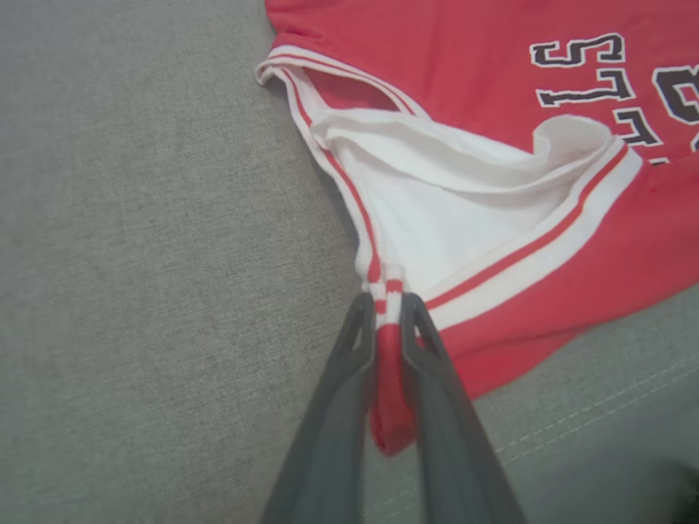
The distance from the camera to pixel <207, 489> is 5 in.
The garment near <585, 218> appears at a camera distance of 5 in.
For pixel <290, 271> versus pixel <266, 56>, closer to the camera is pixel <290, 271>.
Judging by eye, pixel <258, 445> is 5 in from the camera.
Of pixel <677, 120> and pixel <486, 235>, the camera is farther from pixel <677, 120>.
The depth at pixel <167, 384> is 5 in.
